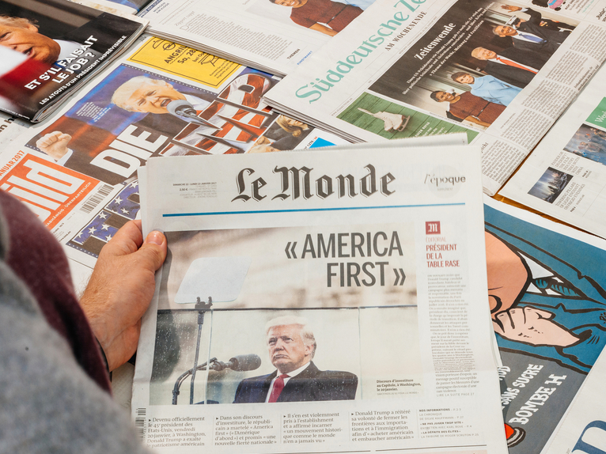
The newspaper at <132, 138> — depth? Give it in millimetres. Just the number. 999
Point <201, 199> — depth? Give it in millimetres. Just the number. 884
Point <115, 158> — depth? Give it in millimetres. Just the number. 983
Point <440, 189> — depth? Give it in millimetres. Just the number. 883
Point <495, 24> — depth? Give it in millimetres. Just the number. 1114
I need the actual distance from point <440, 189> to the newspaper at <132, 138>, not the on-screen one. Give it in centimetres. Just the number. 39.5
